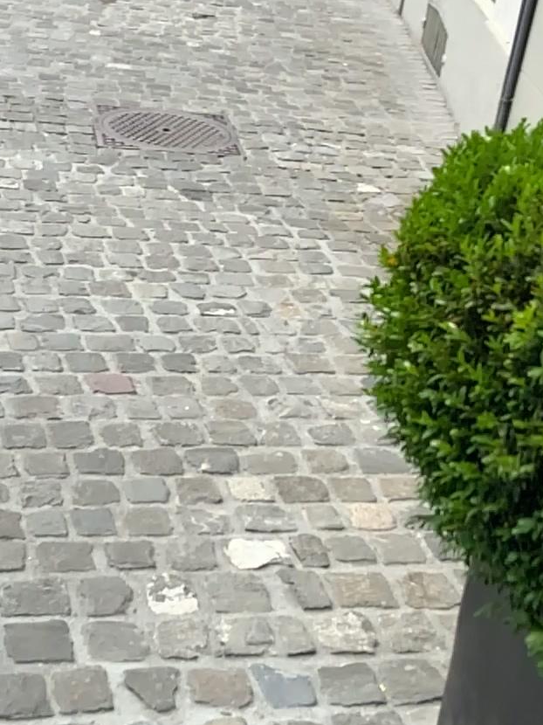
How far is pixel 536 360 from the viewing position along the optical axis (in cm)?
113

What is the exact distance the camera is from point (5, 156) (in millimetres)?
4336

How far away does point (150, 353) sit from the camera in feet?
10.4

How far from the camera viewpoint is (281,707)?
2.10m

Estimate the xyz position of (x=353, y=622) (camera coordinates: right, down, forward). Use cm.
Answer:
(13, 42, 232)

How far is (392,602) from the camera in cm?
237

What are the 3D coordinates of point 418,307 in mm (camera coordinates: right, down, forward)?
(141, -53, 1346)

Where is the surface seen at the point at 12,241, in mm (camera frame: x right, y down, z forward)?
(-695, -322, 3689)

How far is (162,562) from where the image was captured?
2.42m

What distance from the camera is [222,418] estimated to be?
293cm

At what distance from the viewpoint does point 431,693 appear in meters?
2.18

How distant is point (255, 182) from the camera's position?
177 inches
